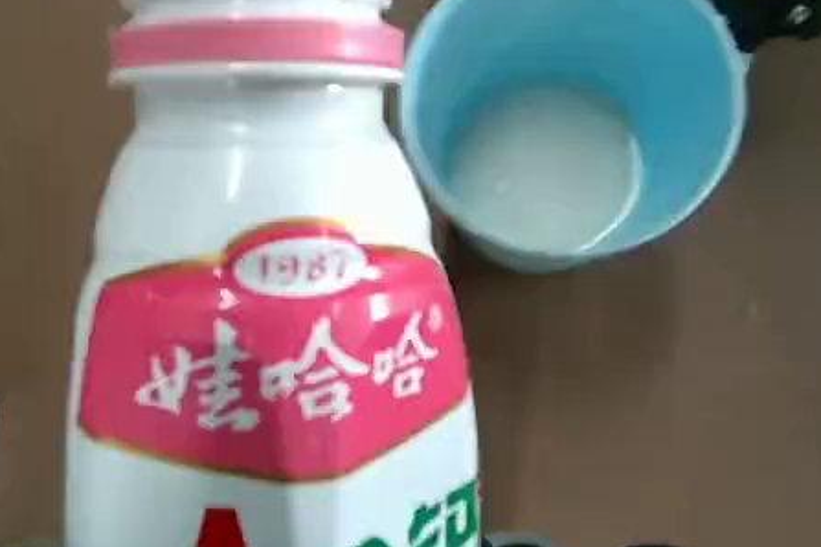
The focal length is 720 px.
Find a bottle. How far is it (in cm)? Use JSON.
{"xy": [280, 353], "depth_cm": 7.5}
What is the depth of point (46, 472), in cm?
25.5
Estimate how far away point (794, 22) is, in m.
0.191
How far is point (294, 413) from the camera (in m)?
0.075
